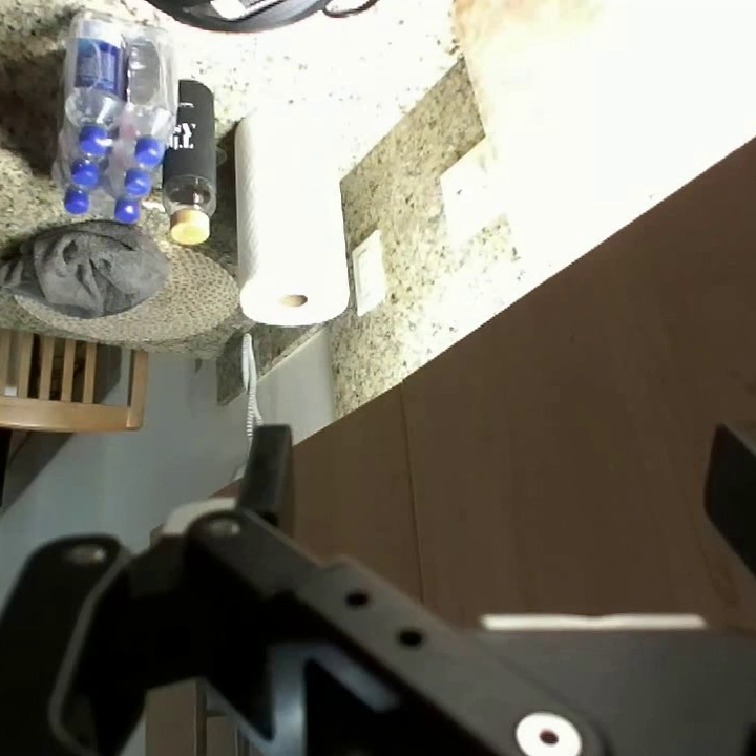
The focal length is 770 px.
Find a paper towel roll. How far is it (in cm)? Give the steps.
Position in the image: (290, 221)
Endpoints: (290, 108), (293, 326)
Span in pixels = √((293 - 290)² + (326 - 108)²) = 218 px
True span ≈ 32.2 cm
Depth = focal length · true span / span in pixels = 770 · 32.2 / 218 = 113.7 cm
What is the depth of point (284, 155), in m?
1.114
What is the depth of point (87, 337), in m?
1.512
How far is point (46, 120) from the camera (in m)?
1.094
